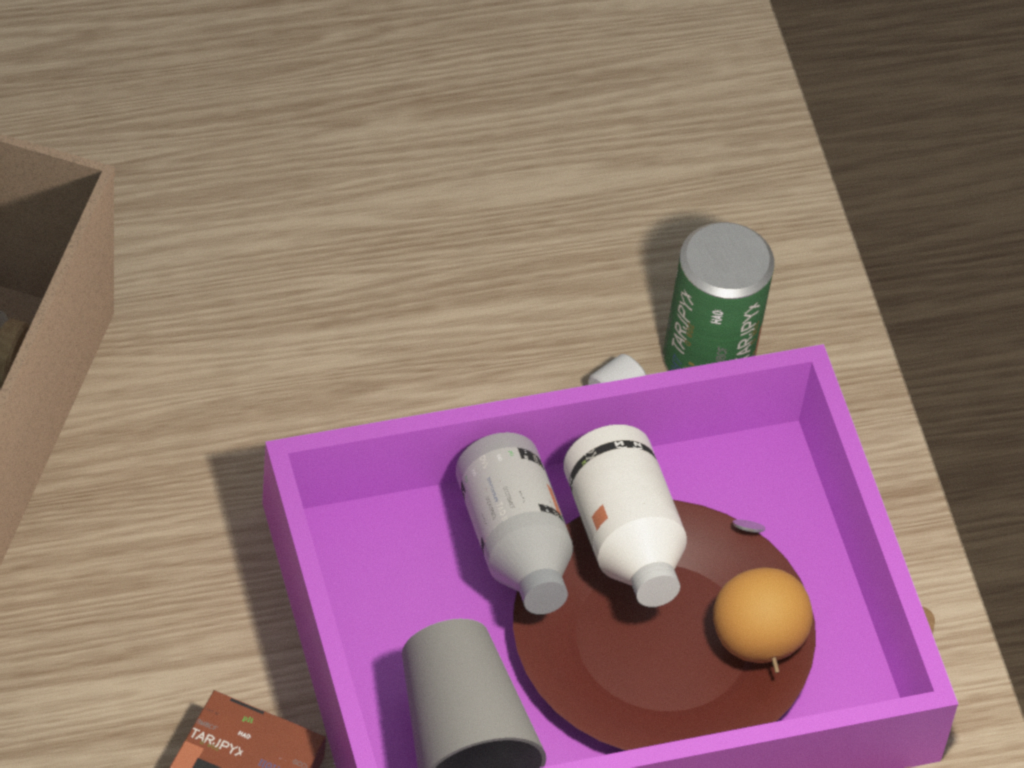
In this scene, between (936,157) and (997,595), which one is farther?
(936,157)

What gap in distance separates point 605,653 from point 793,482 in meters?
0.202

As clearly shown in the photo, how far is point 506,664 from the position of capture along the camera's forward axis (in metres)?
2.947

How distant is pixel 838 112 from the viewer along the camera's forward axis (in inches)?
173.93

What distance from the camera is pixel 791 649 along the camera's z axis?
292.1cm

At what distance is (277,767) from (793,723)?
34.0cm

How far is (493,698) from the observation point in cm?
283.8

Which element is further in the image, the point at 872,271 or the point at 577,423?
the point at 872,271

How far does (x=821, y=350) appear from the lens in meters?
3.032

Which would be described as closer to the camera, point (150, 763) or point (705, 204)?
point (150, 763)

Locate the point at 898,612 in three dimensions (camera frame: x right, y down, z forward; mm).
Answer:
(260, 154, 2925)

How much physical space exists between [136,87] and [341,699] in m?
0.595

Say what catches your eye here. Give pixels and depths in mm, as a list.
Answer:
- plate [657,651]: 2958 mm
- bottle [627,510]: 2921 mm

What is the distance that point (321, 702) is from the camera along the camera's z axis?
290.6cm

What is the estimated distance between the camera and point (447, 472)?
3.019m

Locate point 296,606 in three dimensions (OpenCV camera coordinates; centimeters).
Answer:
(-14.6, 15.1, 294.1)

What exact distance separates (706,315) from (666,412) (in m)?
0.074

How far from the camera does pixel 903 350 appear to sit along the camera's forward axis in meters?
4.249
